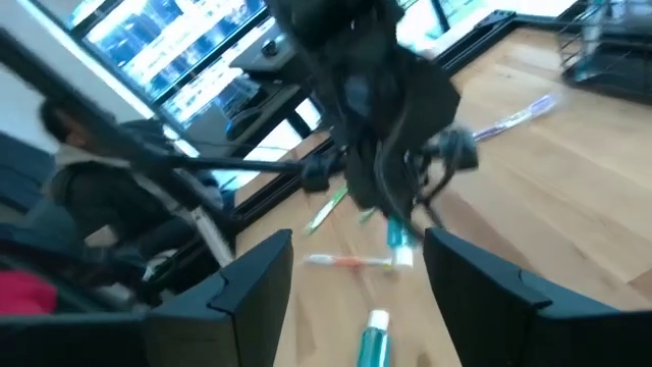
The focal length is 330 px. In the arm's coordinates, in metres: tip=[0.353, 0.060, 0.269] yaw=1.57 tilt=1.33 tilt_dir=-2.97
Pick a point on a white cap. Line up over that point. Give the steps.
White cap: pixel (379, 316)
Going straight down, the gripper lands: below the picture
Gap right in the picture ≈ -0.127 m
Gap up in the picture ≈ 0.138 m
Picture right, in the arm's axes = (cos(yaw), sin(yaw)) = (cos(1.57), sin(1.57)) = (0.001, 1.000)
Picture up, in the arm's axes = (-sin(yaw), cos(yaw)) = (-1.000, 0.001)
Move = gap right * picture right + gap up * picture up = -0.127 * (0.001, 1.000) + 0.138 * (-1.000, 0.001) = (-0.138, -0.127) m
Goal = tip + move = (0.353, 0.060) + (-0.138, -0.127) = (0.215, -0.067) m
Length of the move = sqrt((-0.138)^2 + (-0.127)^2) = 0.188 m
Already lined up (within 0.02 m)? 0.188 >= 0.02, so no
